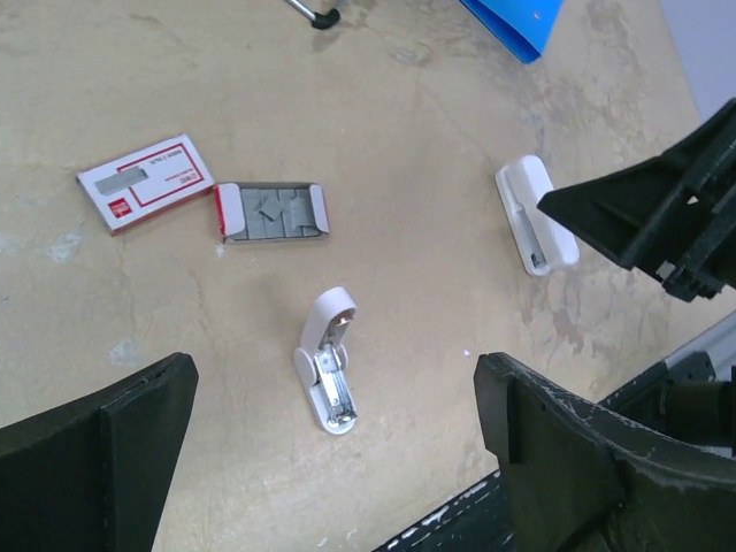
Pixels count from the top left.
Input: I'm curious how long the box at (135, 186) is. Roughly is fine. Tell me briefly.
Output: around 7 centimetres
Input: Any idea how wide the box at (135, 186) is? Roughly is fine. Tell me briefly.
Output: That'd be about 4 centimetres.
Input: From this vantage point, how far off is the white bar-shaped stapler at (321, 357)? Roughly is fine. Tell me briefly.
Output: The depth is 32 centimetres.
